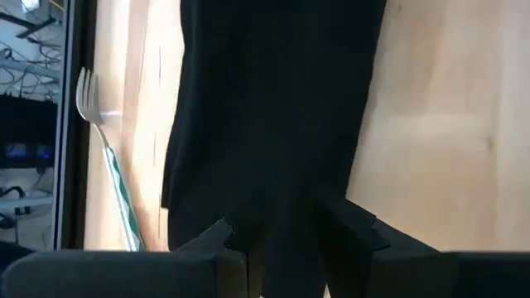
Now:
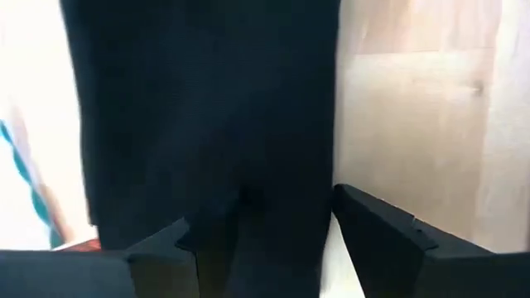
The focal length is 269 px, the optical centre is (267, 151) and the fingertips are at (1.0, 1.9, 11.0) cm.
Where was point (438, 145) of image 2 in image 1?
[457, 184]
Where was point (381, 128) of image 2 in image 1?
[404, 166]
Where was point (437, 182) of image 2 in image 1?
[458, 214]
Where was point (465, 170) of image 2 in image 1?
[482, 205]
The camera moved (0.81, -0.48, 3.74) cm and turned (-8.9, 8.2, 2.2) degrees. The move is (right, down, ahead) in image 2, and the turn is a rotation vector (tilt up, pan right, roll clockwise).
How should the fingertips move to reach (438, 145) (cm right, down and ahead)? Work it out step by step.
Same point in image 1: (457, 184)
Lens distortion: small
Without the rotation = (457, 184) rotated by (8.9, -8.2, -2.2) degrees = (404, 135)
Shift in x = 404 − 438 = -34 px
Pixels from centre = 404 − 267 = 137 px
Depth = (focal length × move right − pixels from centre × move ahead) ÷ shift = (269 × 0.81 − 137 × 3.74) ÷ (-34) = (217.89 − 512.38) ÷ (-34) = -294.49 ÷ (-34) = 8.7 cm
Right of the camera = (x − centre x) × depth ÷ focal length = (438 − 267) × 8.7 ÷ 269 = 5.5 cm
Down from the camera = (y − centre y) × depth ÷ focal length = (145 − 151) × 8.7 ÷ 269 = -0.2 cm
From the fingertips = (right, down, depth) − fingertips = (5.5, -0.2, 8.7) − (1.0, 1.9, 11.0) = (4.5, -2.1, -2.3) cm
Between the fingers? no
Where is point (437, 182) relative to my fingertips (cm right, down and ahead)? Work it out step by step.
Same point in image 1: (458, 214)
Lens distortion: small
Without the rotation = (458, 214) rotated by (8.9, -8.2, -2.2) degrees = (403, 162)
Shift in x = 403 − 437 = -34 px
Pixels from centre = 403 − 267 = 136 px
Depth = (focal length × move right − pixels from centre × move ahead) ÷ shift = (269 × 0.81 − 136 × 3.74) ÷ (-34) = (217.89 − 508.64) ÷ (-34) = -290.75 ÷ (-34) = 8.6 cm
Right of the camera = (x − centre x) × depth ÷ focal length = (437 − 267) × 8.6 ÷ 269 = 5.4 cm
Down from the camera = (y − centre y) × depth ÷ focal length = (182 − 151) × 8.6 ÷ 269 = 1.0 cm
From the fingertips = (right, down, depth) − fingertips = (5.4, 1.0, 8.6) − (1.0, 1.9, 11.0) = (4.4, -0.9, -2.4) cm
Between the fingers? maybe
